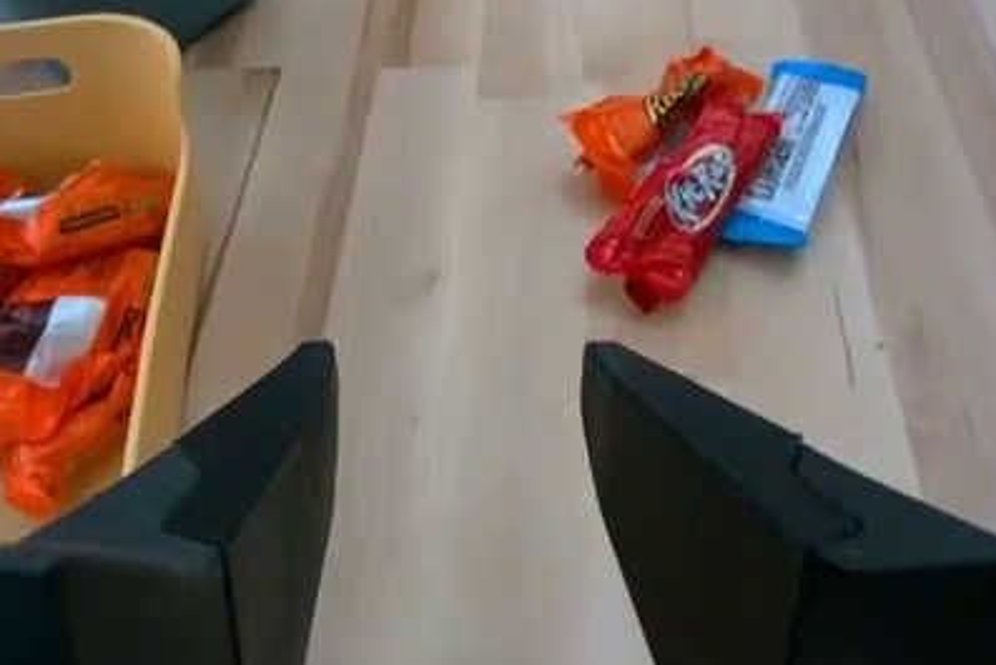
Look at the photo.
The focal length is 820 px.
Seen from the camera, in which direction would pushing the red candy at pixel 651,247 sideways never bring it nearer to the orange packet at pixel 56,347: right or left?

right

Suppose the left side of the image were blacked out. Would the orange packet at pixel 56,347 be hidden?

yes

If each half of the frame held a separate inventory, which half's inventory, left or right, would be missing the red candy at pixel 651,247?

left

